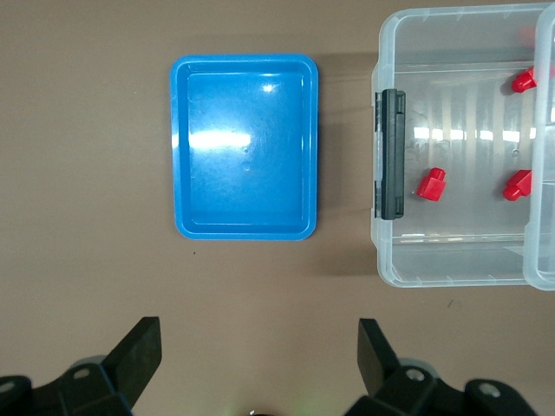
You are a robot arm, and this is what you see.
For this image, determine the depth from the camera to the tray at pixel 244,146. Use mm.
632
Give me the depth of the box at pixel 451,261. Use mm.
596
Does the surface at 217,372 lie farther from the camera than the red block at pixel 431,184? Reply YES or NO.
YES
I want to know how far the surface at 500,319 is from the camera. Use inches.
26.1
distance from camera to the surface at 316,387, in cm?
69.3
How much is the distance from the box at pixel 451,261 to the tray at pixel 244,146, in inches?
16.9
